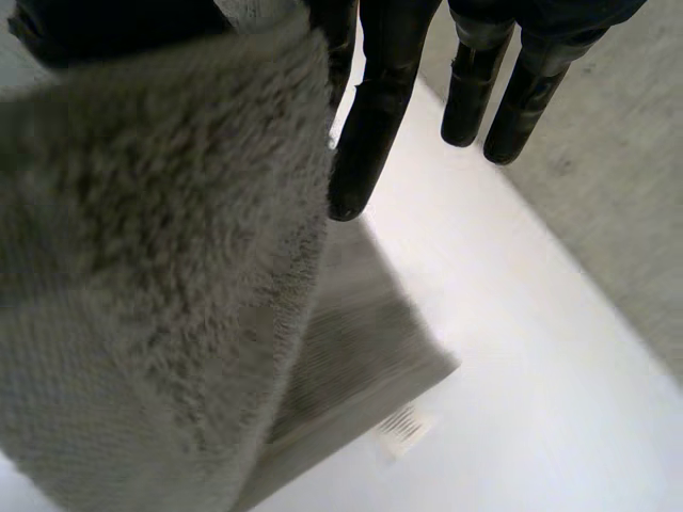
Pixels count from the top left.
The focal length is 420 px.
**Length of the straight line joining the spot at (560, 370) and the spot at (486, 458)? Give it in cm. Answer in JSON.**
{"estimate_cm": 15.6}

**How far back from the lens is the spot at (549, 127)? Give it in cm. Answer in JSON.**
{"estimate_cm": 58.5}

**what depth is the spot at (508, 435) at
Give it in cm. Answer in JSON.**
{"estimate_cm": 35.6}

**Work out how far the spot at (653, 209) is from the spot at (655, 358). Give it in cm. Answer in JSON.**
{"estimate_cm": 19.6}

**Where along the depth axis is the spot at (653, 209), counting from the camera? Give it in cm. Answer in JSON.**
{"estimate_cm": 52.3}

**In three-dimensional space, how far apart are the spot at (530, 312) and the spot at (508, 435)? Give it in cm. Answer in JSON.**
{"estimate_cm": 15.7}

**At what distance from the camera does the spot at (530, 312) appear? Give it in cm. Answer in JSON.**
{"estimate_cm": 46.4}

